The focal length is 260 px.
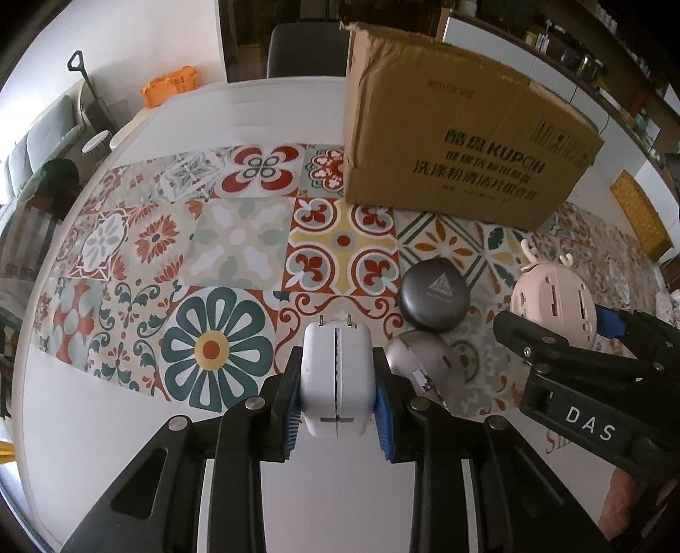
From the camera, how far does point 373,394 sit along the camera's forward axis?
0.088 metres

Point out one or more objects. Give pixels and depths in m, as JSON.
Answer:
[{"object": "patterned table mat", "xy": [238, 238], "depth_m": 0.207}, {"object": "white plug adapter", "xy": [336, 379], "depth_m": 0.090}, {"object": "dark grey round case", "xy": [434, 300], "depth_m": 0.162}]

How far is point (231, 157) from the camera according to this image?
0.261 metres

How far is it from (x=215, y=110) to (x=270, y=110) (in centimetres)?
10.9

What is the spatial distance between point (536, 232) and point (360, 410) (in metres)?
0.301

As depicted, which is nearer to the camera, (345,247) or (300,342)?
(300,342)

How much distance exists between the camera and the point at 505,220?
0.737ft

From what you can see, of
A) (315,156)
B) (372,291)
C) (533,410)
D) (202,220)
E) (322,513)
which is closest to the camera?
(533,410)

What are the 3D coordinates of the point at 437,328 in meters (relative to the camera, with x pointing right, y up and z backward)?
(0.066, -0.026, -0.161)

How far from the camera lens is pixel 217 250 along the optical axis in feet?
0.658

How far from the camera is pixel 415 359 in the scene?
0.470ft

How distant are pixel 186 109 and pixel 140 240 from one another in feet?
1.079

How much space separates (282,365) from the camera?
0.164 meters

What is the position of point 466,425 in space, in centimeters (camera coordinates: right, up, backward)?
(4.1, -4.3, -6.8)

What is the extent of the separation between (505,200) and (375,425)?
0.222 metres

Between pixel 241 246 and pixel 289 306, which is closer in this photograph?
pixel 289 306

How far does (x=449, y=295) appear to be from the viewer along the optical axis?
0.538ft

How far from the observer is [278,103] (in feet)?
1.099
